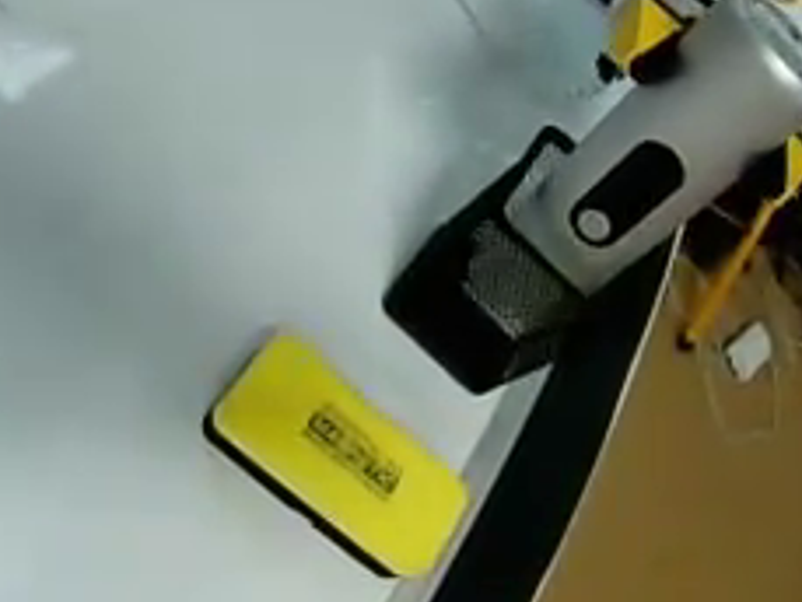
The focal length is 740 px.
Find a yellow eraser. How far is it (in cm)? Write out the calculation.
Pixel: (288, 418)
Edge pixels: (239, 375), (442, 547)
Apparent span = √((442 − 239)² + (547 − 375)²) = 266 px
Real span ≈ 11.0 cm
Depth = focal length × real span / apparent span = 740 × 11.0 / 266 = 30.6 cm
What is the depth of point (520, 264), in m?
0.300
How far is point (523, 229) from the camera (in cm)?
28.8
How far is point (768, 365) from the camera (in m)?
1.854
